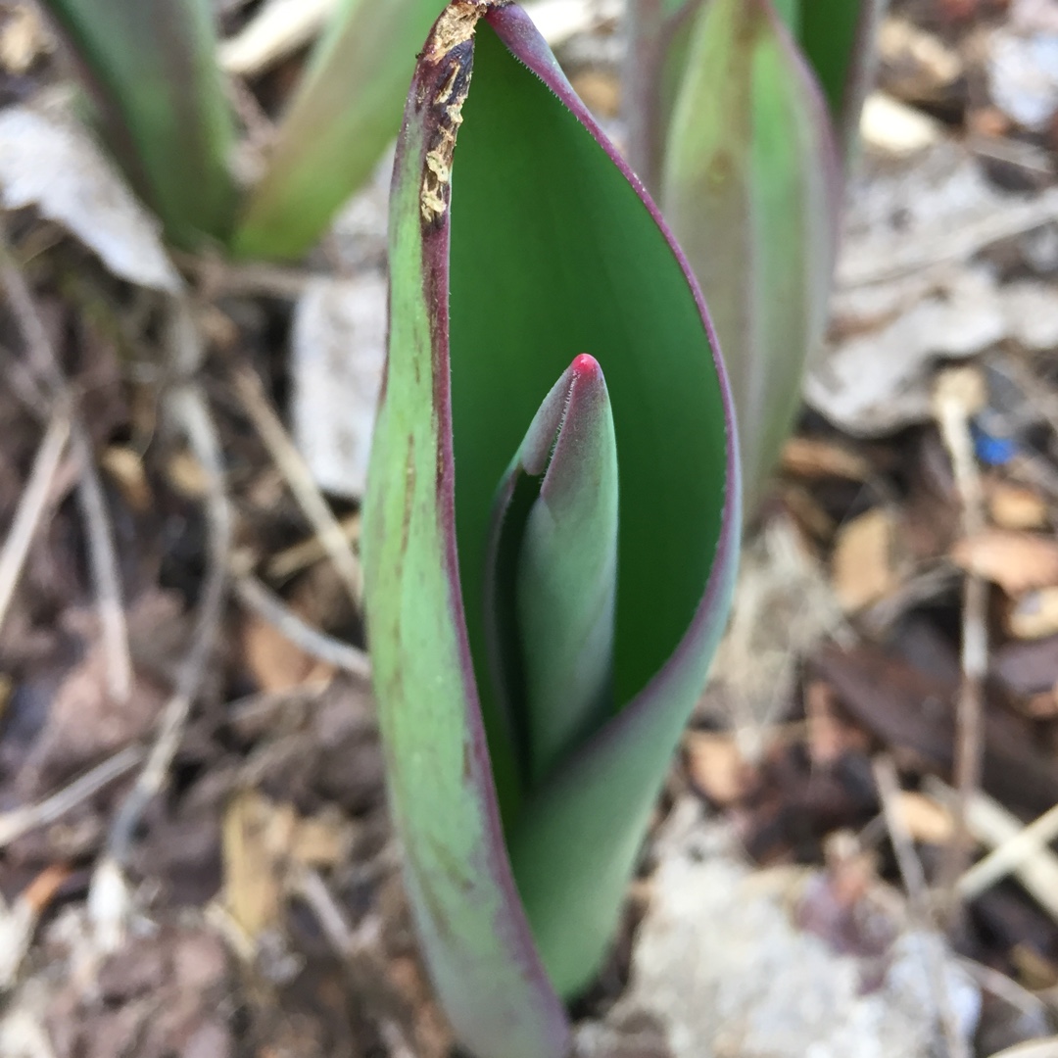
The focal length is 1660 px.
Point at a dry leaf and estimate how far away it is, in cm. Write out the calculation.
Position in the image: (339, 378)
Edge pixels: (332, 492), (343, 280)
Span in the image = sqrt((343 - 332)^2 + (492 - 280)^2) = 212 px
Physical span ≈ 2.6 cm
Distance = focal length * physical span / span in the image = 1660 * 2.6 / 212 = 20.4 cm
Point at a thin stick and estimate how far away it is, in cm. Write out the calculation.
Position in the image: (976, 627)
Edge pixels: (950, 920), (959, 369)
Span in the image = sqrt((959 - 950)^2 + (920 - 369)^2) = 551 px
Physical span ≈ 6.6 cm
Distance = focal length * physical span / span in the image = 1660 * 6.6 / 551 = 19.9 cm
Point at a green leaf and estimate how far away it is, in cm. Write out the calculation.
Position in the image: (556, 572)
Edge pixels: (534, 785), (582, 354)
Span in the image = sqrt((582 - 534)^2 + (785 - 354)^2) = 434 px
Physical span ≈ 3.5 cm
Distance = focal length * physical span / span in the image = 1660 * 3.5 / 434 = 13.4 cm
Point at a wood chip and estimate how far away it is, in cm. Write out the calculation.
Position in the image: (864, 560)
Edge pixels: (855, 611), (876, 506)
Span in the image = sqrt((876 - 855)^2 + (611 - 506)^2) = 107 px
Physical span ≈ 1.3 cm
Distance = focal length * physical span / span in the image = 1660 * 1.3 / 107 = 20.2 cm
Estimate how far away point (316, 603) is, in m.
0.194
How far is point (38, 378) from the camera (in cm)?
19.5
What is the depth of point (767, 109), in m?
0.152
